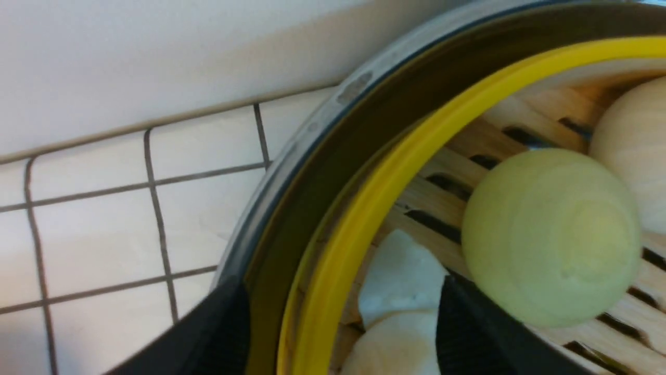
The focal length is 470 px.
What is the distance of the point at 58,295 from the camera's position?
17.6cm

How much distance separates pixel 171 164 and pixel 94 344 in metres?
0.073

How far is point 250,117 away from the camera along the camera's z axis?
190 mm

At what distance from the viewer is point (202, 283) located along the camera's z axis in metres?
0.182

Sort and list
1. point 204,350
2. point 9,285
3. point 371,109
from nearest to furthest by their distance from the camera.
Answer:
point 204,350 → point 371,109 → point 9,285

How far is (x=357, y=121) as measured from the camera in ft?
0.444

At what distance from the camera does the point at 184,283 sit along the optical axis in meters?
0.181

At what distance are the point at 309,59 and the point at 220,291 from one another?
104mm

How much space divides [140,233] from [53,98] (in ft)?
0.184

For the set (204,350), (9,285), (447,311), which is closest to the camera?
(204,350)

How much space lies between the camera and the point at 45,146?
7.12 inches

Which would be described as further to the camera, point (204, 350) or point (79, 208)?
point (79, 208)

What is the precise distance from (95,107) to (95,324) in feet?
0.262

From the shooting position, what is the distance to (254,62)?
169 millimetres

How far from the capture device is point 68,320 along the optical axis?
0.573 ft

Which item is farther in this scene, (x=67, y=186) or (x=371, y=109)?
(x=67, y=186)

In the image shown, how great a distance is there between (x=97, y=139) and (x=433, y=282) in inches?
5.48

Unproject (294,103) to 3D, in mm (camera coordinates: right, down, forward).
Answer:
(-17, -37, 193)

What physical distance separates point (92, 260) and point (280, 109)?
0.092m

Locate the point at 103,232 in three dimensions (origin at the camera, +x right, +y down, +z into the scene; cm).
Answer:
(-8.9, 1.5, 18.0)

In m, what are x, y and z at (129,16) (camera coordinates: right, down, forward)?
(-0.057, -0.049, 0.132)

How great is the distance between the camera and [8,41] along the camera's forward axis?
128 mm

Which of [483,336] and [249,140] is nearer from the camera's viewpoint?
[483,336]
